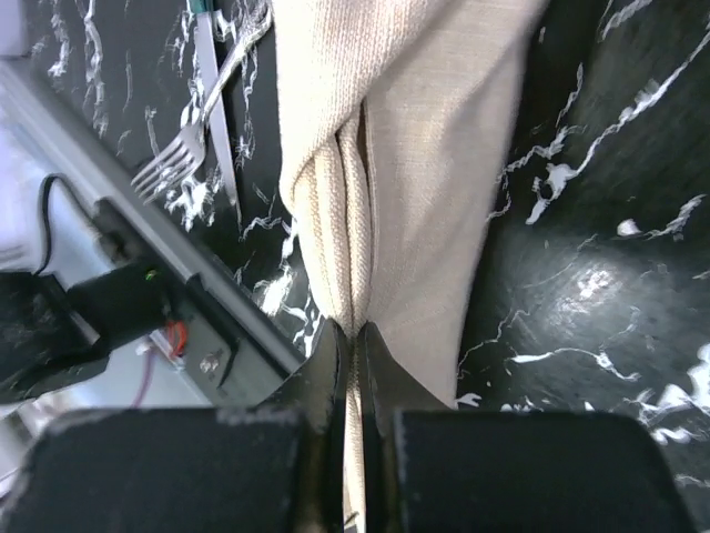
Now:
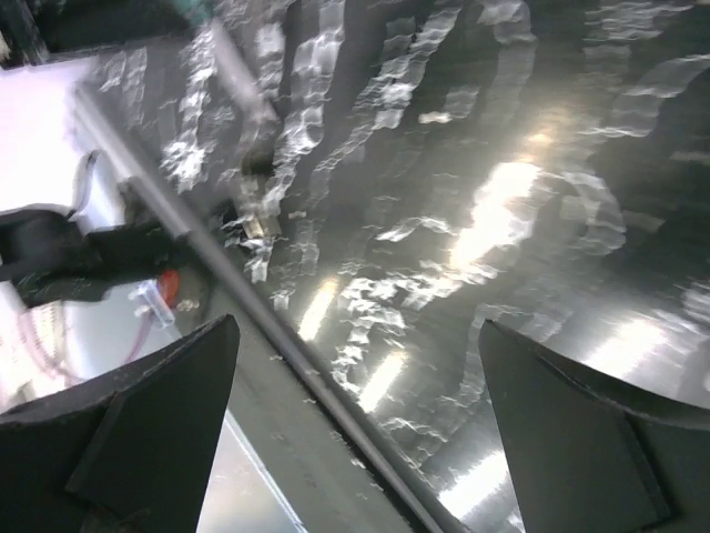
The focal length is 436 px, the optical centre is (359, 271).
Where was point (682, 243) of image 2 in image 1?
out of view
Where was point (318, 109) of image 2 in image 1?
hidden
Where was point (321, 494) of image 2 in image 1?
out of view
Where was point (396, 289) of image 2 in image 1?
hidden
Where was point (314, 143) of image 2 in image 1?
hidden
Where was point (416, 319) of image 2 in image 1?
hidden
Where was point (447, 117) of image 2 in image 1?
[634, 227]
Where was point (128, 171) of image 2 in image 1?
[96, 189]
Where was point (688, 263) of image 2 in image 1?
out of view
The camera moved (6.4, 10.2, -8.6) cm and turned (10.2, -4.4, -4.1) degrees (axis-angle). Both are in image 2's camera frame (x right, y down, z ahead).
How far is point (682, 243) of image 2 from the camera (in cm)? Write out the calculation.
Same point in image 1: out of view, so can't triangulate
Estimated depth: about 17.4 cm
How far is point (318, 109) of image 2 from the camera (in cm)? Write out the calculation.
Same point in image 1: hidden, so can't triangulate
Estimated depth: about 29.7 cm
